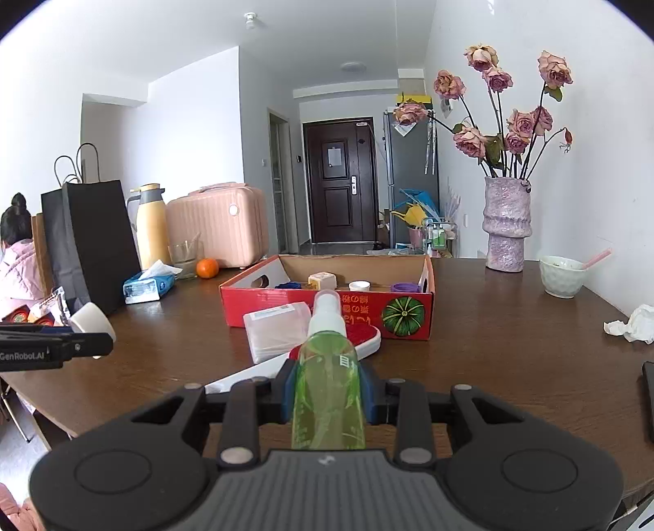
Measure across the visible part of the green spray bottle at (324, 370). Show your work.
Real size ≈ 2.6 cm
Endpoints: (296, 370), (359, 370)
Apparent size = 359 - 296 = 63 px
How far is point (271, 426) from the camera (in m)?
0.26
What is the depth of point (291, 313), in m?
0.36
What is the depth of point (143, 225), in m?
0.85
